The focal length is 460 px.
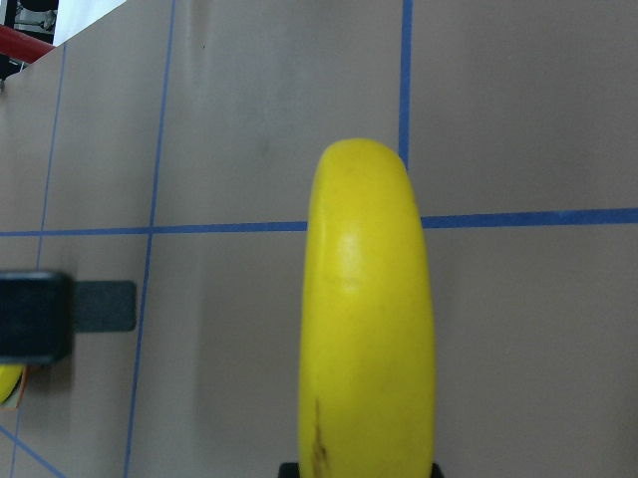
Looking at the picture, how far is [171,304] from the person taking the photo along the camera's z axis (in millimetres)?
600

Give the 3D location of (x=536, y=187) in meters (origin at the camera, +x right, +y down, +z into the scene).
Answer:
(0.157, -0.036, 0.332)

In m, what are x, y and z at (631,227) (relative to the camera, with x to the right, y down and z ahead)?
(0.199, -0.006, 0.293)

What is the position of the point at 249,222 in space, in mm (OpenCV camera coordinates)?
(-79, -17, 523)

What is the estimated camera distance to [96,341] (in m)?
0.718

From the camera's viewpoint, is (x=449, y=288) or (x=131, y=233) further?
(x=131, y=233)

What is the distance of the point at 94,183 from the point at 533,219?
71.1cm

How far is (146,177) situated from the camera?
0.678 m

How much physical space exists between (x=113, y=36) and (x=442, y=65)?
0.654 m

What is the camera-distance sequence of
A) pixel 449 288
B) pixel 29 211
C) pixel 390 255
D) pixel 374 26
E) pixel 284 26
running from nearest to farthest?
pixel 390 255
pixel 449 288
pixel 374 26
pixel 284 26
pixel 29 211

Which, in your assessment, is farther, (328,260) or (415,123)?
(415,123)

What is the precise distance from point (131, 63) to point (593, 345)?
2.460 ft

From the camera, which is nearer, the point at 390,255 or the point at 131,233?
the point at 390,255

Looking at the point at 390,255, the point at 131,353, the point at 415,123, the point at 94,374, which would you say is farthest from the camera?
the point at 94,374

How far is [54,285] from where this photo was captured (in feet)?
0.550

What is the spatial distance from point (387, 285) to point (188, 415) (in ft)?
1.643

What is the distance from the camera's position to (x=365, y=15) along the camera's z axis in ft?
1.476

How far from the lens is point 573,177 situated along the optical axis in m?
0.318

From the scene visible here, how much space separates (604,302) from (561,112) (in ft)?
0.444

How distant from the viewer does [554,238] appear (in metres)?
0.320

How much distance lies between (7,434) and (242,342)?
0.721 m

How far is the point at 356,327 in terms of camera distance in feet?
0.414

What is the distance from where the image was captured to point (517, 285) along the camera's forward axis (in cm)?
33.3
